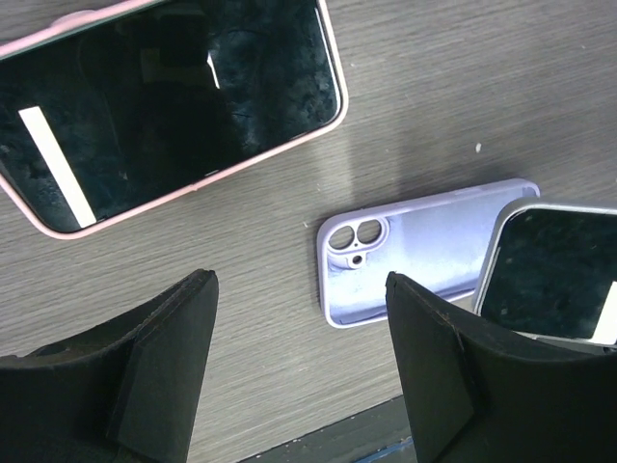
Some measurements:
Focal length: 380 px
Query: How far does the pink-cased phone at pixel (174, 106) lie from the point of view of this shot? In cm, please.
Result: 15.6 cm.
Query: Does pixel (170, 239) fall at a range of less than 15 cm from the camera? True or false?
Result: False.
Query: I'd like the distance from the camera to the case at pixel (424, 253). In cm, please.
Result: 24.4 cm.
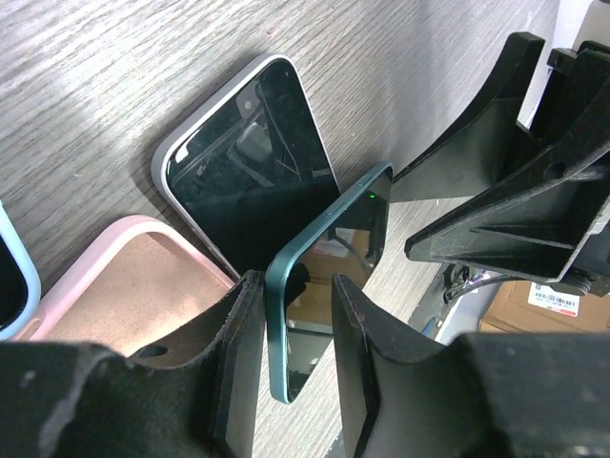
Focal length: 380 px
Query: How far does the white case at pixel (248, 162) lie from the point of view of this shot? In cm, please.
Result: 14.3 cm.
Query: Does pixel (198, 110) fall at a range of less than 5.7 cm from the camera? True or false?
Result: False.
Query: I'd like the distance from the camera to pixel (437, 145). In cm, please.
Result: 23.3 cm.
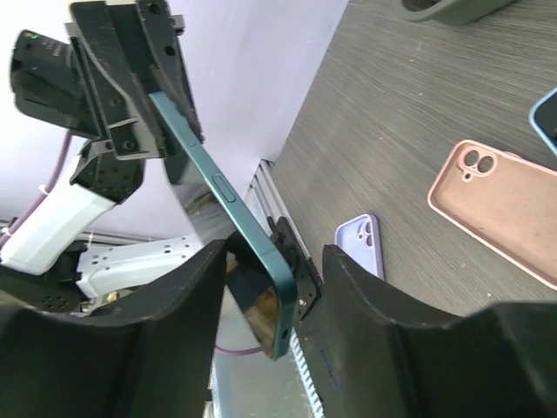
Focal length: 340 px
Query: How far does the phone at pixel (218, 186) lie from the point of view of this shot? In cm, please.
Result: 13.3 cm.
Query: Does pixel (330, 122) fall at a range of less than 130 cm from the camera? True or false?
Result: True.
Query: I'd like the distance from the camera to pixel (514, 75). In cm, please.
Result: 30.7 cm.
